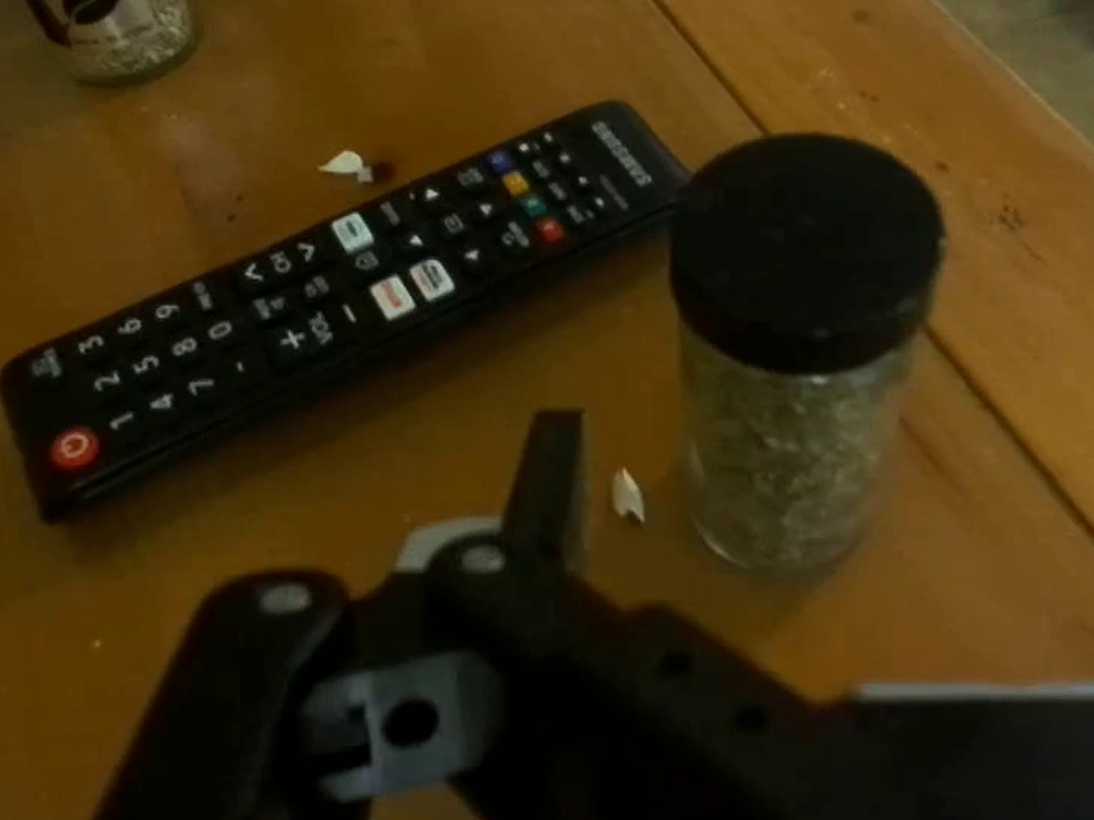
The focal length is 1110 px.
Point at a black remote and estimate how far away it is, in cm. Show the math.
Position in the image: (345, 305)
Opposite edges: (17, 449), (657, 136)
Span in the image = √((657 − 17)² + (449 − 136)²) = 712 px
Real span ≈ 16.3 cm
Distance from the camera = focal length × real span / span in the image = 1110 × 16.3 / 712 = 25.4 cm
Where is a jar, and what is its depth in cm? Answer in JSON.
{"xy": [789, 431], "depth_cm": 18.7}
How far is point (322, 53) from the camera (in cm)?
34.6
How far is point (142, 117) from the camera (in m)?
0.330
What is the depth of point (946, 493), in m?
0.246
